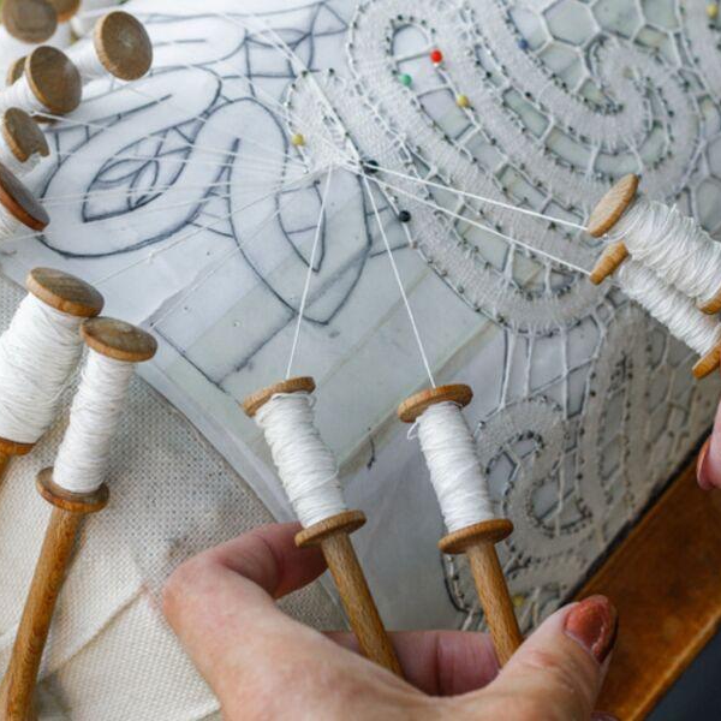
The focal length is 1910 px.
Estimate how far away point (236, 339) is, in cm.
41.7
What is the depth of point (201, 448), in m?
0.41
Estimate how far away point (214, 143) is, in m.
0.44
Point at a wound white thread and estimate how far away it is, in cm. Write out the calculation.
Position in the image: (29, 373)
Edge pixels: (1, 438), (54, 308)
Size in the image = sqrt((54 - 1)^2 + (438 - 308)^2) = 140 px
Actual size ≈ 2.8 cm
Distance = focal length * actual size / size in the image = 1910 * 2.8 / 140 = 38.2 cm
